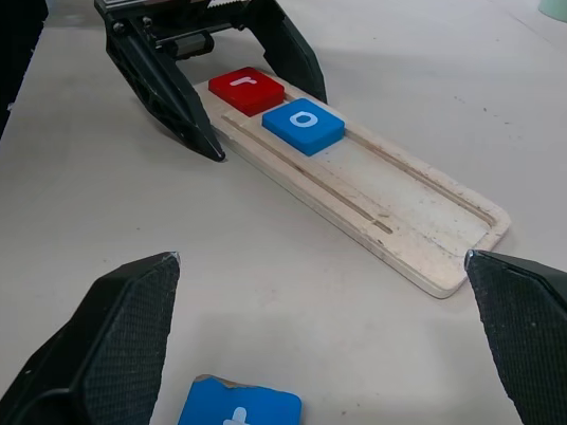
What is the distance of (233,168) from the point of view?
0.192 meters

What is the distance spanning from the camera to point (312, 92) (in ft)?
0.780

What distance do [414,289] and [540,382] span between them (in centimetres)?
7.6

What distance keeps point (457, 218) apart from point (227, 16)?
0.167 m

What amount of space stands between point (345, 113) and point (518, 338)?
0.564 feet

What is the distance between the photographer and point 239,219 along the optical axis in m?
0.169

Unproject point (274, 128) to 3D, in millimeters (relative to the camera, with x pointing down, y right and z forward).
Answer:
(-41, -4, 205)

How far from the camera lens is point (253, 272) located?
15.1cm

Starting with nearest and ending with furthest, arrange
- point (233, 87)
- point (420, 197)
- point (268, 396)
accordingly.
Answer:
point (268, 396)
point (420, 197)
point (233, 87)

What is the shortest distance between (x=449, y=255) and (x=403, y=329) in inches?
1.60

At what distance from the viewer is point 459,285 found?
0.150 m

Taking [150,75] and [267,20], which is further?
[267,20]

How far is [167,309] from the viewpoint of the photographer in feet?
0.299

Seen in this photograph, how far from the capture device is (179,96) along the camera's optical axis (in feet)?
0.621

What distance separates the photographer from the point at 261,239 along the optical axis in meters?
0.162

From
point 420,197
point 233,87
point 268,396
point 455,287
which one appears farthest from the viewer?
point 233,87

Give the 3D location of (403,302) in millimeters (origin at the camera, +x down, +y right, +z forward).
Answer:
(32, 42, 145)

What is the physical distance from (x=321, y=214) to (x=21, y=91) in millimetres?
182

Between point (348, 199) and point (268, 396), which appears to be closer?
point (268, 396)

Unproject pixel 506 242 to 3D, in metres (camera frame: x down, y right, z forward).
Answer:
(0.012, 0.092, 0.170)

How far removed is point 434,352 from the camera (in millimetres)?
132

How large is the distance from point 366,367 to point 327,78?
0.608 feet
